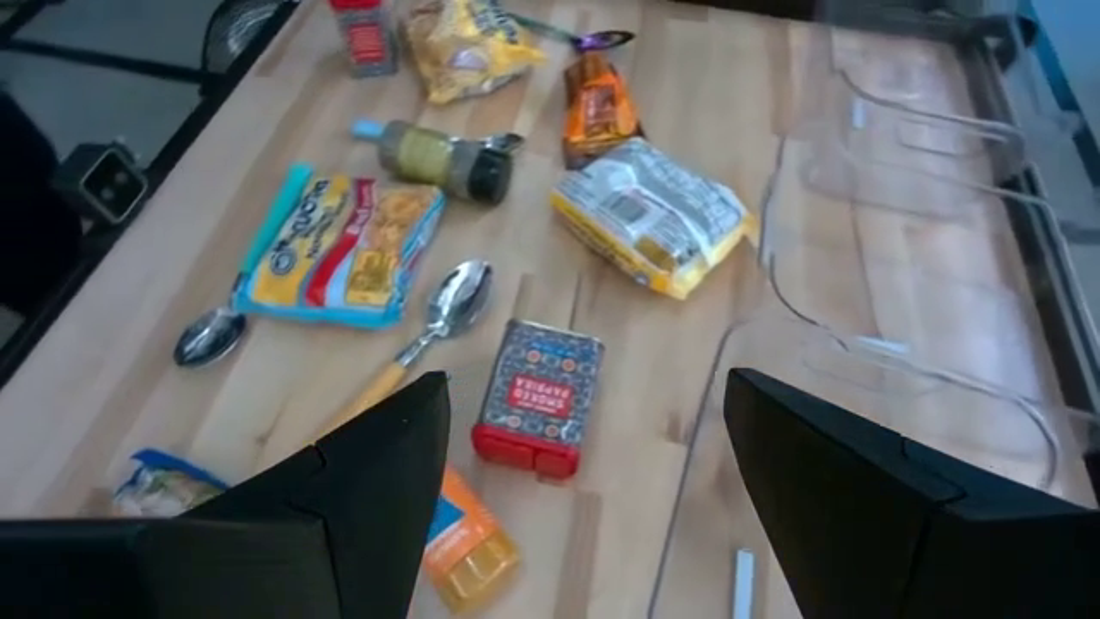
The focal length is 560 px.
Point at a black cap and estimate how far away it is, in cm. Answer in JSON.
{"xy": [490, 172], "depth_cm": 44.0}
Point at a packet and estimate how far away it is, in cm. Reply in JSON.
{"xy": [655, 215], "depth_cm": 41.7}
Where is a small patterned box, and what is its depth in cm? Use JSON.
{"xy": [533, 422], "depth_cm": 32.7}
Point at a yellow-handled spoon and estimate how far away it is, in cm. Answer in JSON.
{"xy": [459, 300], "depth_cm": 40.0}
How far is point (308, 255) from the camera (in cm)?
39.1
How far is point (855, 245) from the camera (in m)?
0.464
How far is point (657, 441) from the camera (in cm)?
37.0
